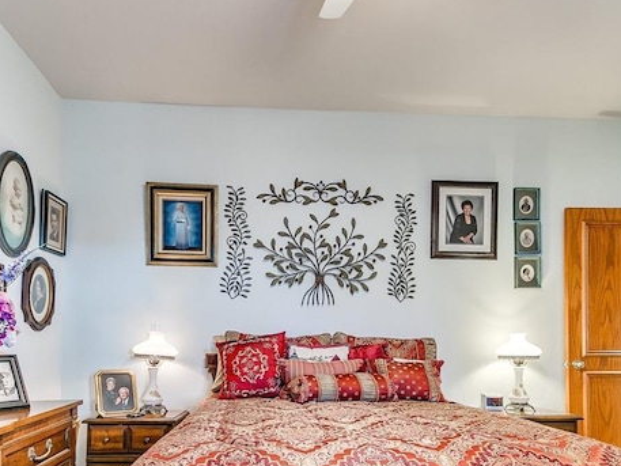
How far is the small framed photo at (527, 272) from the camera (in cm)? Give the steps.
Edges: (527, 257), (527, 288)
Real size ≈ 23.4 cm
Size in the image = 288 - 257 = 31 px
Focal length ≈ 580 px
Distance = focal length * real size / size in the image = 580 * 23.4 / 31 = 437.8 cm
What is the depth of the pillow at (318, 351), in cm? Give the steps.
Edges: (288, 353), (348, 353)
Real size ≈ 39.0 cm
Size in the image = 348 - 288 = 60 px
Distance = focal length * real size / size in the image = 580 * 39.0 / 60 = 377.0 cm
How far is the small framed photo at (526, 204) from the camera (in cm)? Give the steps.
Edges: (526, 187), (526, 220)
Real size ≈ 25.0 cm
Size in the image = 220 - 187 = 33 px
Distance = focal length * real size / size in the image = 580 * 25.0 / 33 = 439.4 cm
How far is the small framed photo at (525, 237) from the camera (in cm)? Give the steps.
Edges: (527, 221), (527, 254)
Real size ≈ 24.6 cm
Size in the image = 254 - 221 = 33 px
Distance = focal length * real size / size in the image = 580 * 24.6 / 33 = 432.4 cm
